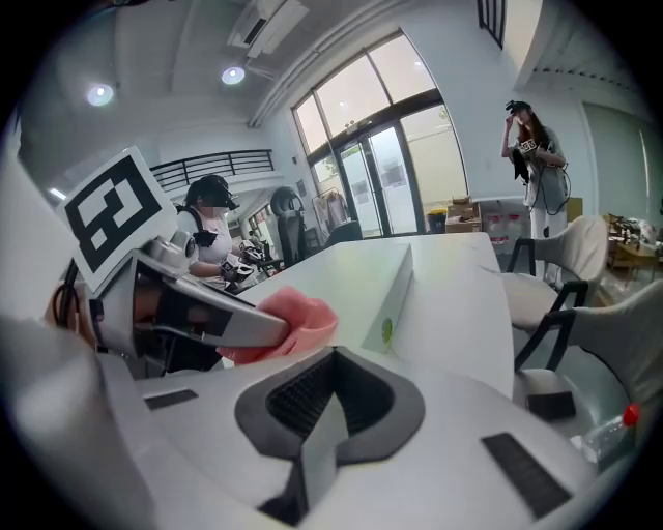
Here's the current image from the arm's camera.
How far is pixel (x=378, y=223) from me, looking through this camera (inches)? around 128.2 in
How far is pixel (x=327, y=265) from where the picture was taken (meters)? around 0.524 m
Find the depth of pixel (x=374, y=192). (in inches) around 118.1 in
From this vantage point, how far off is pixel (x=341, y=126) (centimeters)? around 265.8 cm
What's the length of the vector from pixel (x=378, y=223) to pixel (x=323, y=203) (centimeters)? around 135.1 cm
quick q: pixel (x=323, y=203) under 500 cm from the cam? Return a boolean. true
